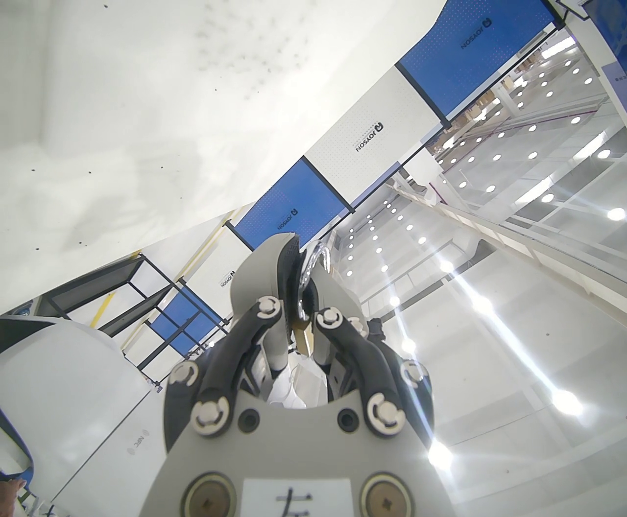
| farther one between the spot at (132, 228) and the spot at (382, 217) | the spot at (382, 217) |
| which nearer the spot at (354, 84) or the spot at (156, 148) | the spot at (156, 148) |
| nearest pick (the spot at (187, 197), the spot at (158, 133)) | the spot at (158, 133) |
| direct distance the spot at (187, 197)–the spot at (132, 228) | 3.1 inches |
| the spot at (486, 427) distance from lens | 233.4 inches |
